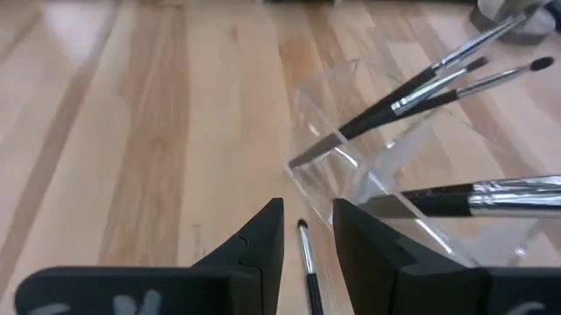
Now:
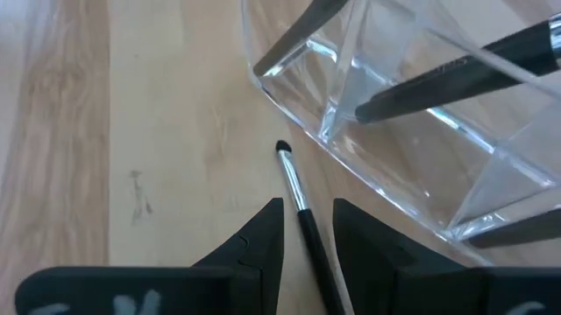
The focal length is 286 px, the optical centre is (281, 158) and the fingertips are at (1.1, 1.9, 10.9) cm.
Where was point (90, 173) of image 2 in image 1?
[166, 220]
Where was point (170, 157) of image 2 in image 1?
[223, 218]
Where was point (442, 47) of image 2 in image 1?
[430, 170]
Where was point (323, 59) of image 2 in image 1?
[344, 164]
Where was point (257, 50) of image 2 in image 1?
[294, 147]
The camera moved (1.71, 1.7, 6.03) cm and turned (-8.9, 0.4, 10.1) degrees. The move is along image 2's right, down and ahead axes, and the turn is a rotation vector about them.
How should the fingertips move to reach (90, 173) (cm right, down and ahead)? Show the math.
In image 1: (166, 220)
Lens distortion: small
With the camera's turn undone = (166, 220) rotated by (8.9, -0.4, -10.1) degrees = (175, 194)
Disparity in x = 175 − 90 = 85 px
Pixels from centre = 175 − 281 = -106 px
Depth = (focal length × move right − pixels from centre × move ahead) / disparity = (286 × 1.71 − (-106) × 6.03) / 85 = (489.06 − (-639.18)) / 85 = 1128.24 / 85 = 13.3 cm
Right of the camera = (x − centre x) × depth / focal length = (90 − 281) × 13.3 / 286 = -8.9 cm
Down from the camera = (y − centre y) × depth / focal length = (173 − 158) × 13.3 / 286 = 0.7 cm
From the fingertips = (right, down, depth) − fingertips = (-8.9, 0.7, 13.3) − (1.1, 1.9, 10.9) = (-10.0, -1.2, 2.4) cm
Between the fingers? no
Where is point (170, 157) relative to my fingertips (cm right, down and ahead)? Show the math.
In image 1: (223, 218)
Lens distortion: small
With the camera's turn undone = (223, 218) rotated by (8.9, -0.4, -10.1) degrees = (230, 182)
Disparity in x = 230 − 170 = 60 px
Pixels from centre = 230 − 281 = -51 px
Depth = (focal length × move right − pixels from centre × move ahead) / disparity = (286 × 1.71 − (-51) × 6.03) / 60 = (489.06 − (-307.53)) / 60 = 796.59 / 60 = 13.3 cm
Right of the camera = (x − centre x) × depth / focal length = (170 − 281) × 13.3 / 286 = -5.2 cm
Down from the camera = (y − centre y) × depth / focal length = (157 − 158) × 13.3 / 286 = 0.0 cm
From the fingertips = (right, down, depth) − fingertips = (-5.2, 0.0, 13.3) − (1.1, 1.9, 10.9) = (-6.3, -1.9, 2.4) cm
Between the fingers? no
